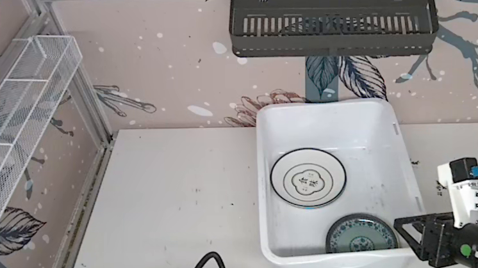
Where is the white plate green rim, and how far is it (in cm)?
(302, 177), 111.1 cm
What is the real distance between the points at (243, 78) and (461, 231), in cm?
71.1
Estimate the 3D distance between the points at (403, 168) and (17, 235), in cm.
79.1
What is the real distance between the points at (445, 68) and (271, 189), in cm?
52.2
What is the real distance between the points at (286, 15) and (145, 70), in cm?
39.3
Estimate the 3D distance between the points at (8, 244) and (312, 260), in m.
0.587
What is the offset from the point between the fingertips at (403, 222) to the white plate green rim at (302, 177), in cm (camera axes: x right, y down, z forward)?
-15.4, -6.5, 39.9
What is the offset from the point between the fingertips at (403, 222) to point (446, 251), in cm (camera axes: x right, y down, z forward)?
3.8, 2.8, -9.1
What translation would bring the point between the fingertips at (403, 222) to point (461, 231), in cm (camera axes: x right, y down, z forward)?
5.6, 0.0, -9.7
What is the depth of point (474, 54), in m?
1.105
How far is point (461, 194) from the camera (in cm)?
63.2
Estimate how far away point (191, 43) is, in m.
1.079
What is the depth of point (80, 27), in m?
1.042
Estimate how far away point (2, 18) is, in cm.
87.9
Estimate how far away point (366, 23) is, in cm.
107.6
